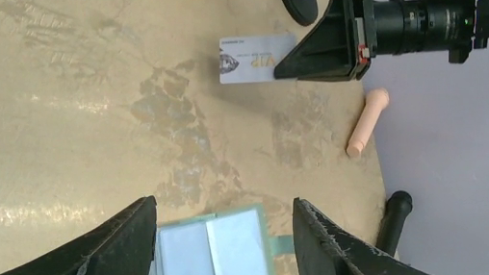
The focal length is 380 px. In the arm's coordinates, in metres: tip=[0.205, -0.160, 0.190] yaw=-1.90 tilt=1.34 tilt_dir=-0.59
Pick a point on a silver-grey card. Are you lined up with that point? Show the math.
Silver-grey card: at (246, 63)
Where the gripper would land if lowered straight down: (37, 242)
Error right in the image: about 0.160 m
Error up in the image: about 0.202 m
Image right, in the arm's axes = (cos(yaw), sin(yaw)) = (cos(-1.90), sin(-1.90)) = (-0.323, -0.946)
Image up, in the arm's axes = (-sin(yaw), cos(yaw)) = (0.946, -0.323)
Move = error right * image right + error up * image up = 0.160 * (-0.323, -0.946) + 0.202 * (0.946, -0.323) = (0.139, -0.217) m
Goal = tip + move = (0.205, -0.160) + (0.139, -0.217) = (0.344, -0.377) m
Length of the move = sqrt(0.139^2 + (-0.217)^2) = 0.258 m
Lined up (within 0.02 m)? 0.258 >= 0.02, so no
